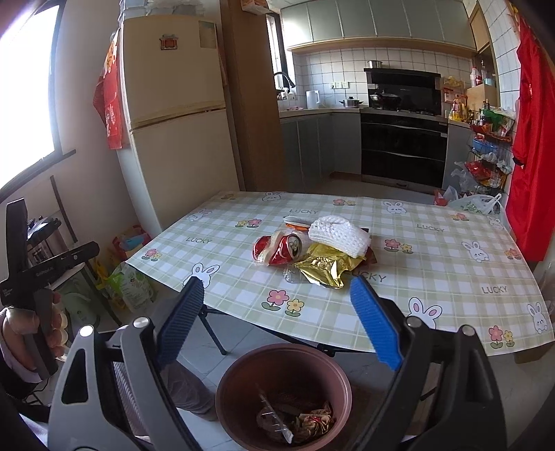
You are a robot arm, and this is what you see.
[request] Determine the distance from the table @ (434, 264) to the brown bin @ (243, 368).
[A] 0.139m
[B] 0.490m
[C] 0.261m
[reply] B
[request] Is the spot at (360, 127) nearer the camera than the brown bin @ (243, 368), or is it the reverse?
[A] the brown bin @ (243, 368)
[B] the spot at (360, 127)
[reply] A
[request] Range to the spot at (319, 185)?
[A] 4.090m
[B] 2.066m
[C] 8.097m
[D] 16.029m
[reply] B
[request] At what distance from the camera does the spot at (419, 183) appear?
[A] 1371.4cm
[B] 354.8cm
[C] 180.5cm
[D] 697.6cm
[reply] C
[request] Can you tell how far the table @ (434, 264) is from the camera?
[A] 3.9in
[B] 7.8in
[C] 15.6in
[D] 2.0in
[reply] C
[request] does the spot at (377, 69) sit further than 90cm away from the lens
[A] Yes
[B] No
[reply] A
